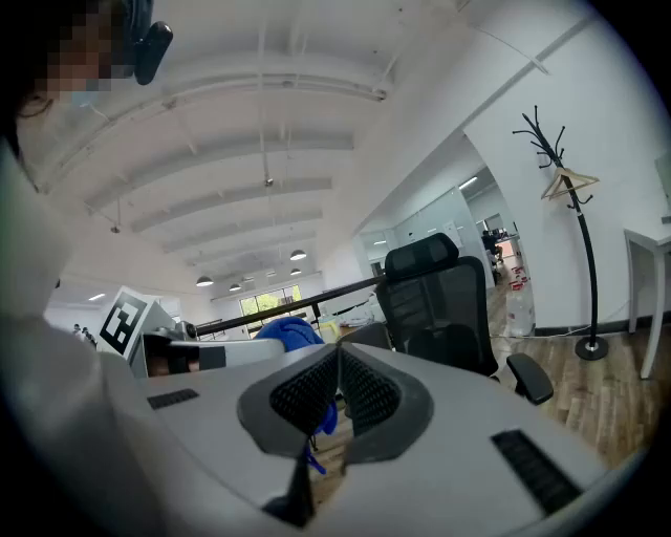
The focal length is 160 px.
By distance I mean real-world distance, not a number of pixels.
**Question:** How far do you reckon the spot at column 231, row 214 is from the spot at column 199, row 252? No need to be exact.
**Answer:** Around 7 feet

**Question:** How far do you reckon the spot at column 307, row 271 is from the spot at column 308, row 176? No need to be exact.
**Answer:** Around 13 feet

**Question:** How far do you reckon the spot at column 343, row 151 is from the spot at column 351, row 314? No need to be exact.
**Answer:** Around 11 feet

**Question:** Say whether the spot at column 343, row 151 sits closer to the lens than the spot at column 231, row 214 does. Answer yes or no.
**Answer:** Yes

**Question:** Quick one: depth of the spot at column 307, row 271? No need to be exact.
**Answer:** Around 21 feet

**Question:** The spot at column 351, row 314 — depth? No need to be exact.
**Answer:** Around 4 feet

